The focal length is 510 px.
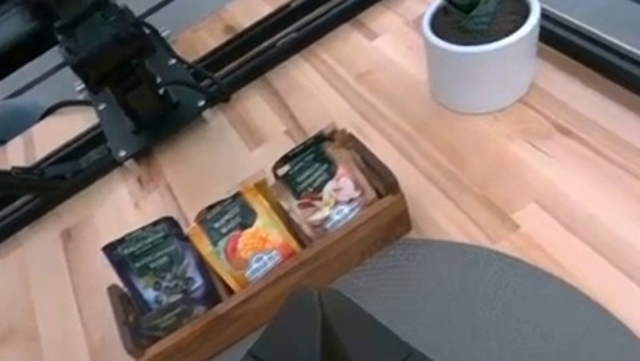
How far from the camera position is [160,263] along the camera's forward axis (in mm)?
390

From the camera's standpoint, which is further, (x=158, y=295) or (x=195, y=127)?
(x=195, y=127)

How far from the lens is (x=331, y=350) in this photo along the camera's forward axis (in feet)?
0.27

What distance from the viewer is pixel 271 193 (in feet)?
1.35

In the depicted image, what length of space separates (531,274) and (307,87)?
1.037ft

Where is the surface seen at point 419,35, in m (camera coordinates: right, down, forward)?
(0.108, -0.159, 0.594)

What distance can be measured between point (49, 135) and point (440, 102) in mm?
510

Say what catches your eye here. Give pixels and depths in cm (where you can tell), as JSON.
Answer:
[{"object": "narrow wooden tray", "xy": [293, 282]}, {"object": "white pot", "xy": [481, 51], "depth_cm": 44.7}]

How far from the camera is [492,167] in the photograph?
18.15 inches

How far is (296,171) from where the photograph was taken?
40.8cm

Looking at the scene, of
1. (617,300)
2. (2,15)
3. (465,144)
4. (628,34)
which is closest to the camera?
(617,300)

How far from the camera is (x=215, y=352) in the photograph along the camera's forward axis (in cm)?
40.6

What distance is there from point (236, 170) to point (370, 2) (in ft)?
0.90

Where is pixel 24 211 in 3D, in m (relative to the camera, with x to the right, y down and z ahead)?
(-0.348, 0.035, 0.568)

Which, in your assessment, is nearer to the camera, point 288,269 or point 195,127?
point 288,269

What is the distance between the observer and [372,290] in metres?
0.41

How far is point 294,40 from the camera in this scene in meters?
0.63

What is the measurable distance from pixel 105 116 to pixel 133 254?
11.53 inches
